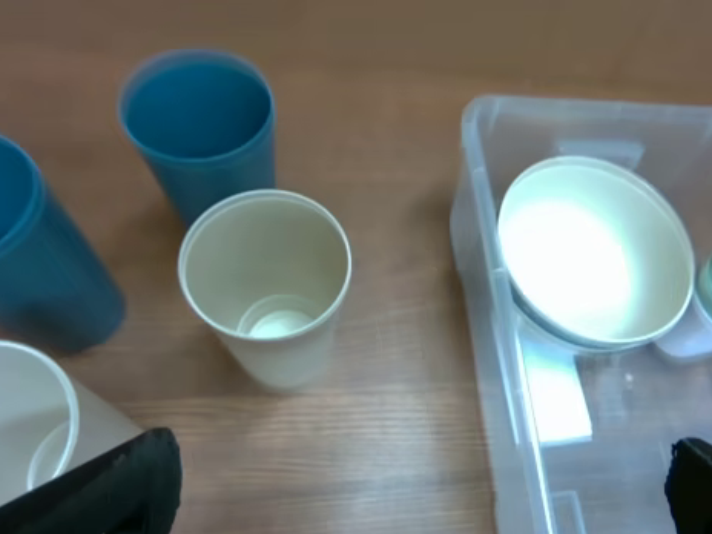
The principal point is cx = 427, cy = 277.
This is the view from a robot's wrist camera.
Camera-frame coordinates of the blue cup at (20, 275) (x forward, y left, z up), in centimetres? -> (26.8, 22.1, 0.1)
